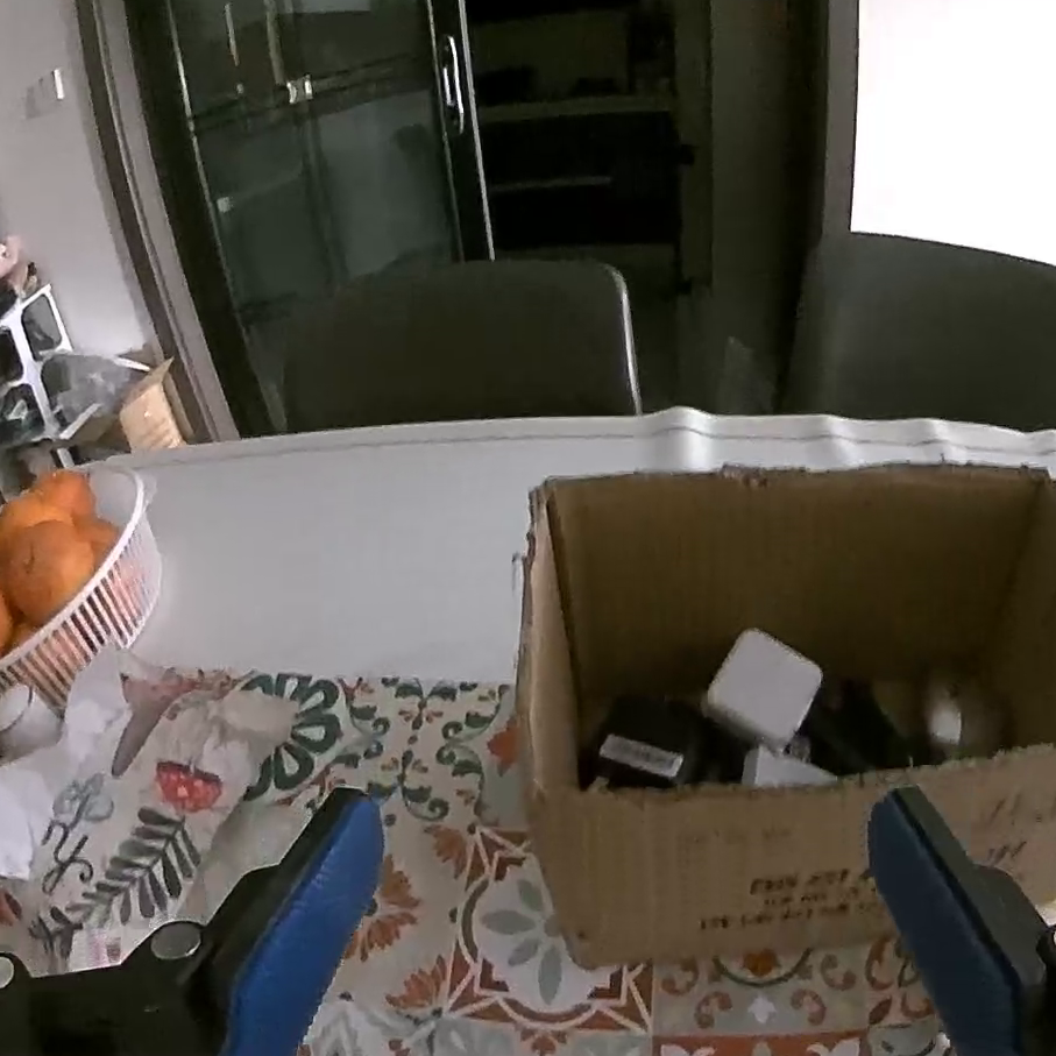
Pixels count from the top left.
How wide is the white block @ <765, 685> from the gripper's point of view? Answer in cm.
4 cm
What's the length of the vector from the cardboard box @ <992, 574> to the white block @ <765, 685>? Answer in cm.
13 cm
